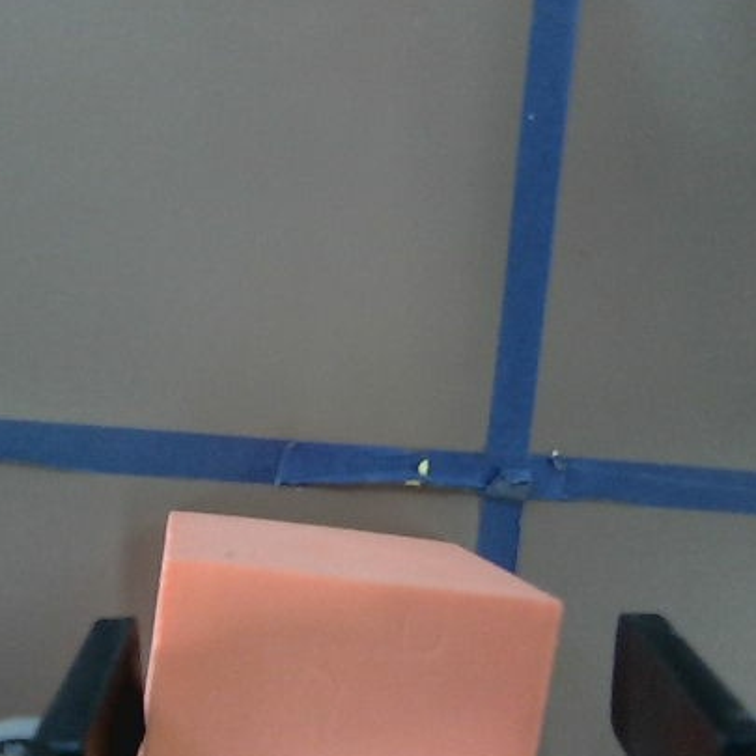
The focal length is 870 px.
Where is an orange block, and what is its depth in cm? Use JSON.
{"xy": [346, 693], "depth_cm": 13.1}
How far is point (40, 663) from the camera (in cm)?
18.6
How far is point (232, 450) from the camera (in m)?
0.188
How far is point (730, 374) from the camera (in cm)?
20.2
